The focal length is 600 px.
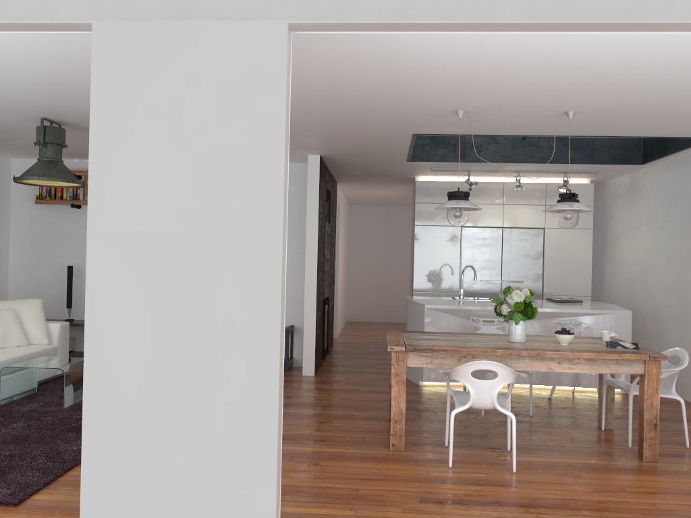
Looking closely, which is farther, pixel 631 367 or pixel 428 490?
pixel 631 367

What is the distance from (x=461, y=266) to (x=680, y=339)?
9.37 ft

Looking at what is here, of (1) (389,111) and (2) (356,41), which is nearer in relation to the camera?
(2) (356,41)

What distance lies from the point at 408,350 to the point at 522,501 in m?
1.22

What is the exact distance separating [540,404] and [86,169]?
5.99 metres

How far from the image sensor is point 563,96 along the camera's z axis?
416 cm

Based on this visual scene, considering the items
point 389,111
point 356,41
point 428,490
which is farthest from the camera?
point 389,111

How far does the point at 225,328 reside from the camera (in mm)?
2359

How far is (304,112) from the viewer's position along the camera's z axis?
15.8ft

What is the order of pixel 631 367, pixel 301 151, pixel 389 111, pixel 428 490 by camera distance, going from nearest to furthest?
pixel 428 490, pixel 631 367, pixel 389 111, pixel 301 151

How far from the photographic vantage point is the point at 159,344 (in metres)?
2.38

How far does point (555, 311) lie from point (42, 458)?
4.83 meters

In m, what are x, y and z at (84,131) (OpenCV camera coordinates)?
(-2.53, -1.23, 5.80)

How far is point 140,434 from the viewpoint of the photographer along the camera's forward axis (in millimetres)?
2381

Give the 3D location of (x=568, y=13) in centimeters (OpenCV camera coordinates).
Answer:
(89, -97, 238)

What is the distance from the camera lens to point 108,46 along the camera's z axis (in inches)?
94.2

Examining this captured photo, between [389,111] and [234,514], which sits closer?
[234,514]

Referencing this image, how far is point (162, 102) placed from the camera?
238 cm

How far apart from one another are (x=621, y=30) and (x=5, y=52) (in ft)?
10.9

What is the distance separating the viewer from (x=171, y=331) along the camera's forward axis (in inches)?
93.4

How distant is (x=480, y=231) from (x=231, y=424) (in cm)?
635

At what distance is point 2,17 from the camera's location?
252 centimetres

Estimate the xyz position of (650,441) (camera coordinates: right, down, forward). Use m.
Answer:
(2.09, 1.25, 4.10)
